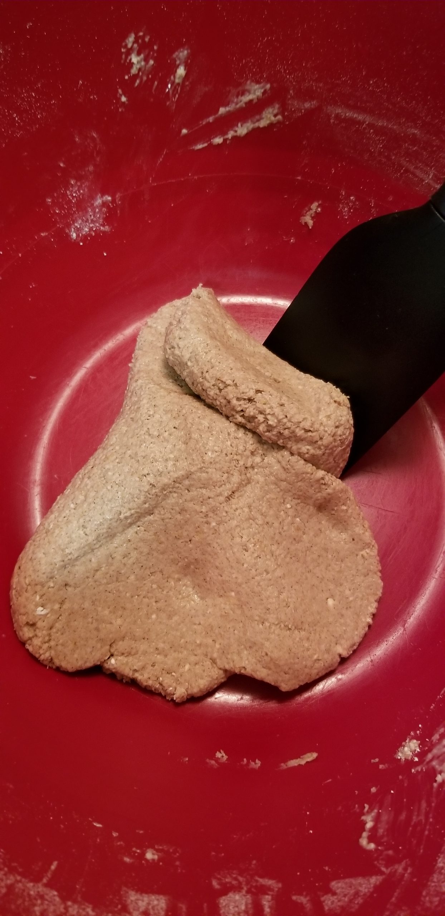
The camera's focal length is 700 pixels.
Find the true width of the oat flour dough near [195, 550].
Best guess: 140mm.
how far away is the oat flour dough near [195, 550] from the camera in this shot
That's 288mm.
